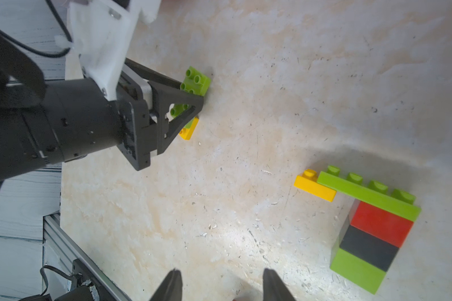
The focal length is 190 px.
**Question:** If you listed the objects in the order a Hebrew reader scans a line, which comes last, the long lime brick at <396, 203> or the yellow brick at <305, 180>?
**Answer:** The yellow brick.

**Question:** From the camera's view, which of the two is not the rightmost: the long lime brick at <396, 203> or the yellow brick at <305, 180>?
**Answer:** The yellow brick.

